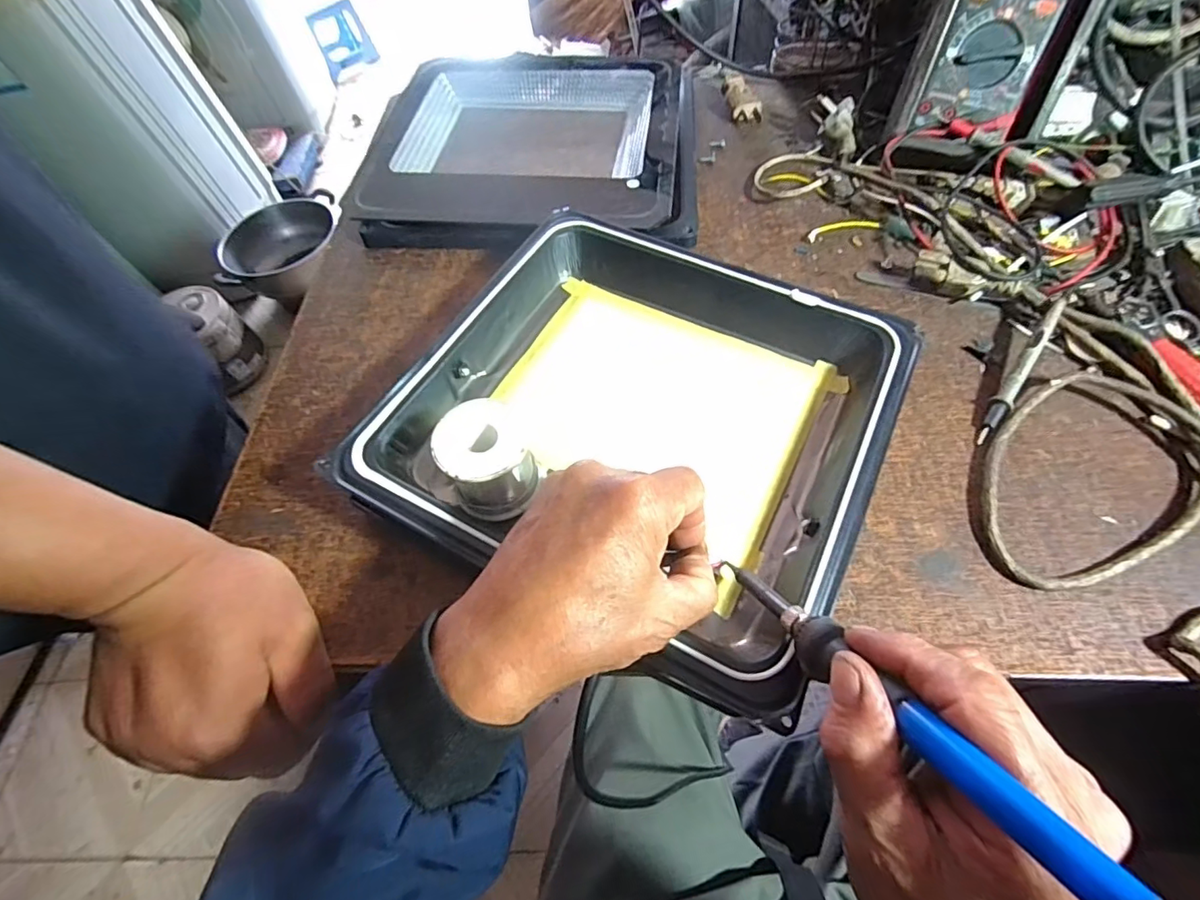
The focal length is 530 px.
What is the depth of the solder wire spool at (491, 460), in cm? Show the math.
Edge pixels: (455, 406), (520, 514)
True span ≈ 7.1 cm
Span in the image = √((520 - 455)² + (514 - 406)²) = 126 px
Distance from the camera = focal length · true span / span in the image = 530 · 7.1 / 126 = 29.9 cm
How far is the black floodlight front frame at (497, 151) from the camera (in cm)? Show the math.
Edge pixels: (341, 202), (695, 198)
True span ≈ 32.9 cm
Span in the image = √((695 - 341)² + (202 - 198)²) = 354 px
Distance from the camera = focal length · true span / span in the image = 530 · 32.9 / 354 = 49.3 cm
